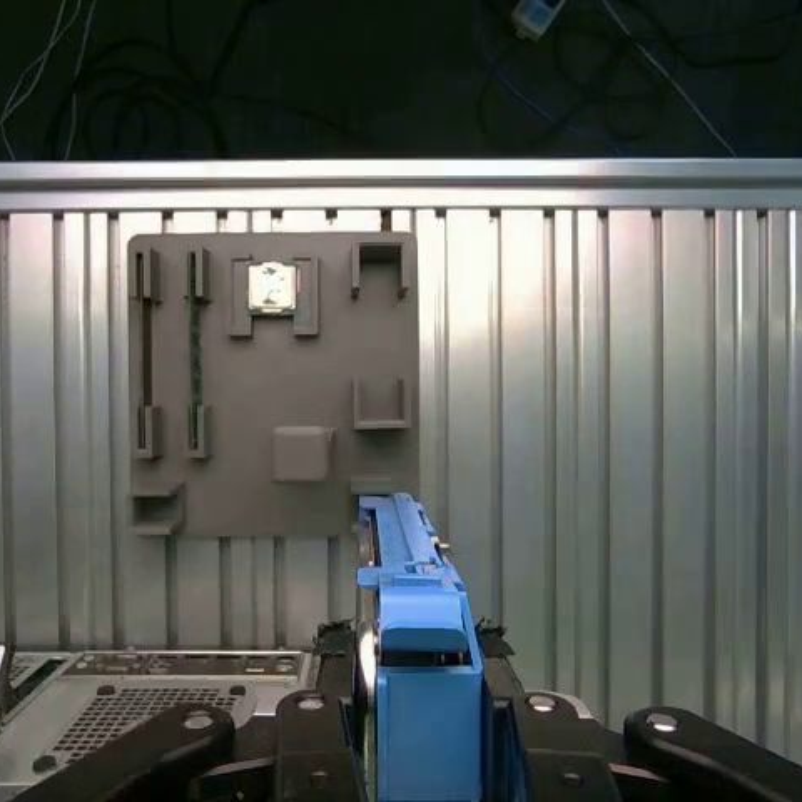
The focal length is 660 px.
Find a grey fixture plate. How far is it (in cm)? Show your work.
Position in the image: (273, 385)
Opposite edges: (270, 233), (279, 543)
Size in the image = √((279 - 270)² + (543 - 233)²) = 310 px
True size ≈ 22.4 cm
Distance = focal length × true size / size in the image = 660 × 22.4 / 310 = 47.7 cm
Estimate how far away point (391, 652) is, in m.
0.130
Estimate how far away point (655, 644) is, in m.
0.485
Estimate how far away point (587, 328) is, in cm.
48.2
